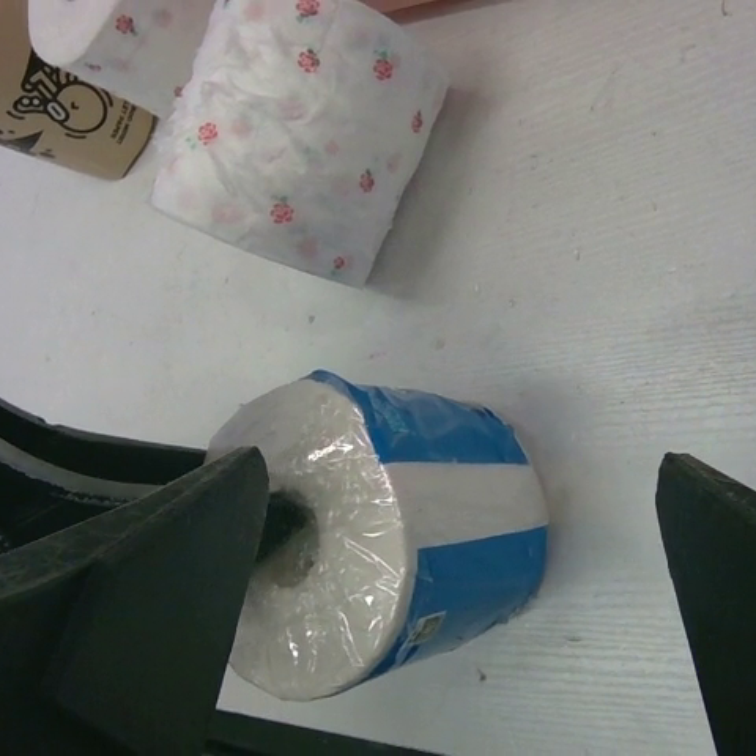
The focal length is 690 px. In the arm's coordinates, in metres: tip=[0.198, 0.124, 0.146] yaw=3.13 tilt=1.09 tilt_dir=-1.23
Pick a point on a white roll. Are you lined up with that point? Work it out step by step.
White roll: pixel (123, 43)
Going straight down, the gripper lands at: (667, 456)
Error right in the image ≈ -0.245 m
Error up in the image ≈ 0.210 m
Image right, in the arm's axes = (cos(yaw), sin(yaw)) = (cos(3.13), sin(3.13)) = (-1.000, 0.012)
Image up, in the arm's axes = (-sin(yaw), cos(yaw)) = (-0.012, -1.000)
Move = error right × image right + error up × image up = -0.245 × (-1.000, 0.012) + 0.210 × (-0.012, -1.000) = (0.242, -0.213) m
Target = tip + move = (0.198, 0.124) + (0.242, -0.213) = (0.440, -0.089) m
Length of the move = √(0.242² + (-0.213)²) = 0.322 m
Lined up (within 0.02 m)? 0.322 ≥ 0.02, so no
